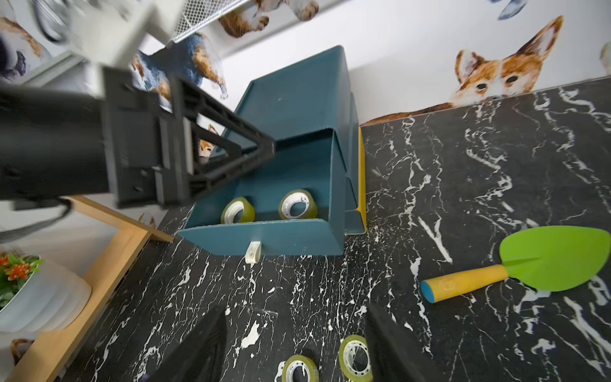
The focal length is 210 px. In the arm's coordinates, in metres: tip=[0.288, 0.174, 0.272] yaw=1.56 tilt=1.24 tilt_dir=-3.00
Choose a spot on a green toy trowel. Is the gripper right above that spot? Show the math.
Green toy trowel: pixel (529, 250)
Where the gripper would land: (380, 374)
Offset right in the picture ≈ 0.216 m
Offset up in the picture ≈ 0.113 m
Picture right, in the arm's axes = (cos(yaw), sin(yaw)) = (cos(1.56), sin(1.56)) = (0.011, 1.000)
Picture up, in the arm's axes = (-sin(yaw), cos(yaw)) = (-1.000, 0.011)
Move = offset right × picture right + offset up × picture up = 0.216 × (0.011, 1.000) + 0.113 × (-1.000, 0.011) = (-0.111, 0.217) m
Target = tip + move = (0.288, 0.174) + (-0.111, 0.217) = (0.177, 0.391) m
Distance to move = √((-0.111)² + 0.217²) = 0.244 m
Lined up (within 0.02 m)? 0.244 ≥ 0.02, so no
